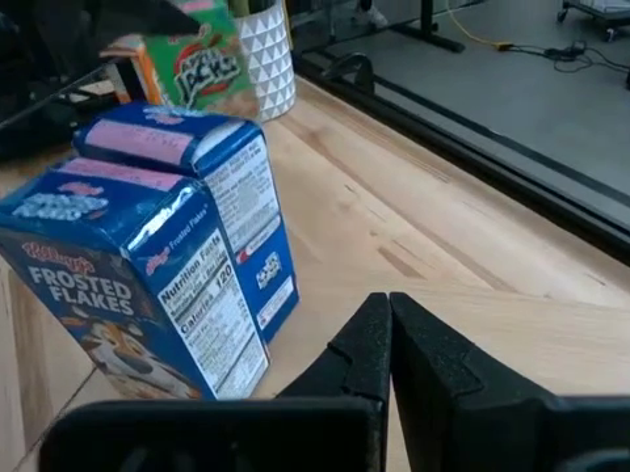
how far away is the surface at (520, 256) from the camera in this shot
1: 18.1 centimetres
2: 5.4 centimetres
3: 9.9 centimetres
4: 33.3 centimetres
4
From the camera, how far is the surface at (568, 308)?
1: 23.8 centimetres
2: 16.1 centimetres
1
Camera distance of the surface at (20, 306)?
1: 63.4 centimetres
2: 111.4 centimetres
3: 36.0 centimetres
4: 195.8 centimetres
3
Would you say the surface at (512, 146) is behind the surface at (427, 304), depth-wise, from the camera's view?
1: Yes
2: No
1
